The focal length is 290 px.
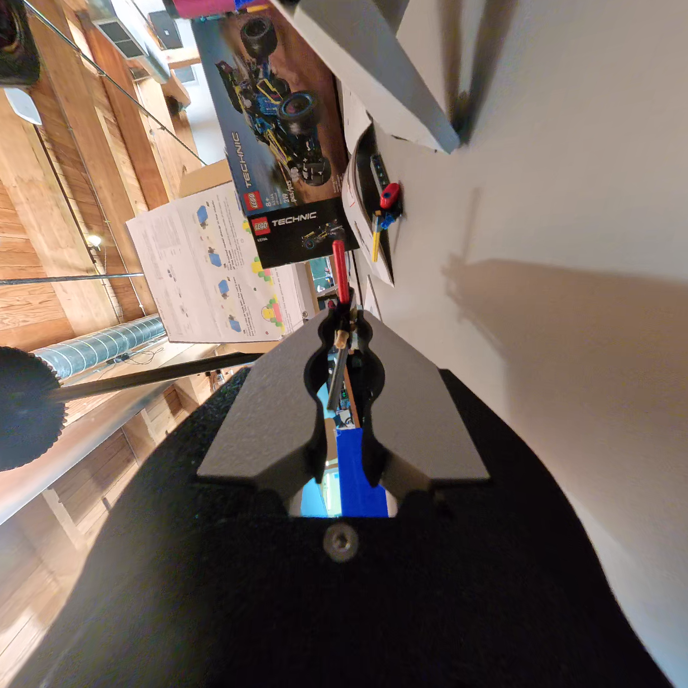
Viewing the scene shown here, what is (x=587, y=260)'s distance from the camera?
0.07 metres

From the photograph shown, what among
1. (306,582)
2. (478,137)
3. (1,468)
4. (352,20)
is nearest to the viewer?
(306,582)

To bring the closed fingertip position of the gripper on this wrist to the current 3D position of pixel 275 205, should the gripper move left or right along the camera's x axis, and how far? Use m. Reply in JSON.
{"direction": "left", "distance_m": 0.087}

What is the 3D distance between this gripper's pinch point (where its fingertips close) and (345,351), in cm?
2.0

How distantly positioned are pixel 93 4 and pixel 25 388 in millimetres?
5180

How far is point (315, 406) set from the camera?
81 millimetres

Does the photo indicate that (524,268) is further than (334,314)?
No

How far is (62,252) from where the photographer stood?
2847 mm

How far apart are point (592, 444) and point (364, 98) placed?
0.12m

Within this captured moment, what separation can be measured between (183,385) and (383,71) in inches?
208.83

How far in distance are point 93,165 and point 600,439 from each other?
5405 millimetres

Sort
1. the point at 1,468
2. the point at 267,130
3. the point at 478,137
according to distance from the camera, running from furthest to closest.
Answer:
the point at 1,468 > the point at 267,130 > the point at 478,137

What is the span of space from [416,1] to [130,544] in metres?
0.20

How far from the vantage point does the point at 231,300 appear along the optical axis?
0.57 meters

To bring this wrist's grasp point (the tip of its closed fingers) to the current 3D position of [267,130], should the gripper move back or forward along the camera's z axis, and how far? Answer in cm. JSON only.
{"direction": "forward", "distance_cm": 18.7}

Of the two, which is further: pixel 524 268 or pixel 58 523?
pixel 58 523

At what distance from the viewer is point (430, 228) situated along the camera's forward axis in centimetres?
15.5

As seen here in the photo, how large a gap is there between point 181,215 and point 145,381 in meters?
0.66

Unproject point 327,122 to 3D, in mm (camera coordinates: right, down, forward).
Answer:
(-20, -264, 343)

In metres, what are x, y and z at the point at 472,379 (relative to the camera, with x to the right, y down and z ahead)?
(0.064, 0.018, 0.143)

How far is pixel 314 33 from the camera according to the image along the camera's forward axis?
0.243 feet

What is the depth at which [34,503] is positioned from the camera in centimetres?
217.0

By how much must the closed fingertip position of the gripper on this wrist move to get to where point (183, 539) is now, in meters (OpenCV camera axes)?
(-0.029, 0.050, -0.100)

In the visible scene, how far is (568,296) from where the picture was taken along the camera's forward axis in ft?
0.25

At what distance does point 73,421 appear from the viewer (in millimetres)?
2238

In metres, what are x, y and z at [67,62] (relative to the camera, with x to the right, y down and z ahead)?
(-3.246, -3.309, 3.393)
